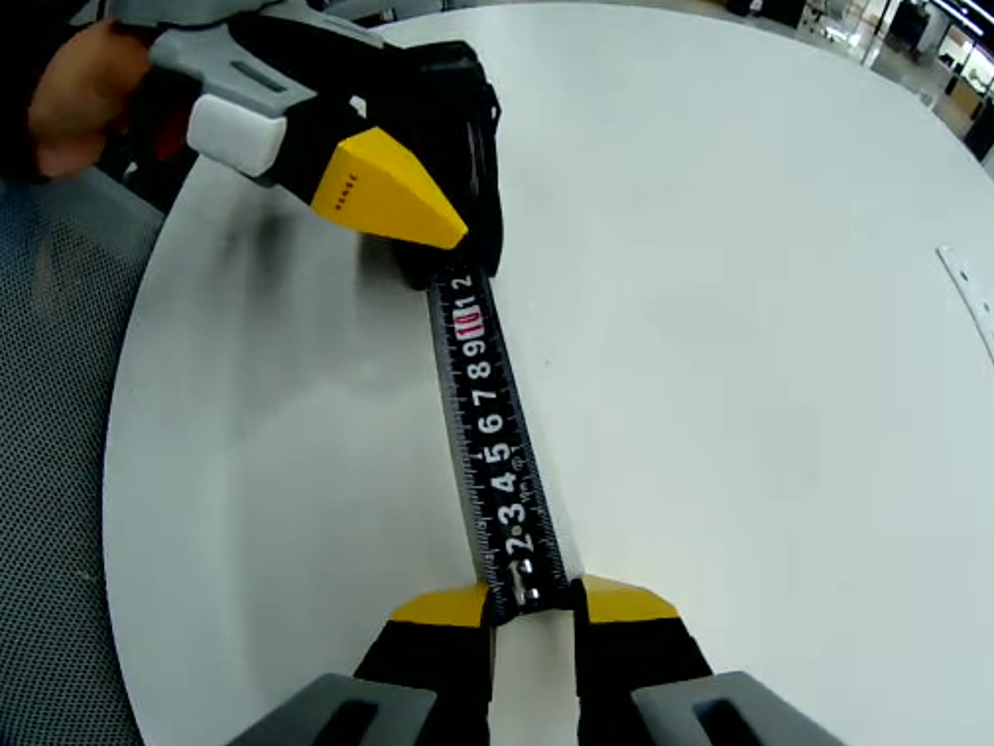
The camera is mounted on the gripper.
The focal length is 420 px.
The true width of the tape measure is 2.4 centimeters.
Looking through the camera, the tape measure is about 12.7 centimeters away.
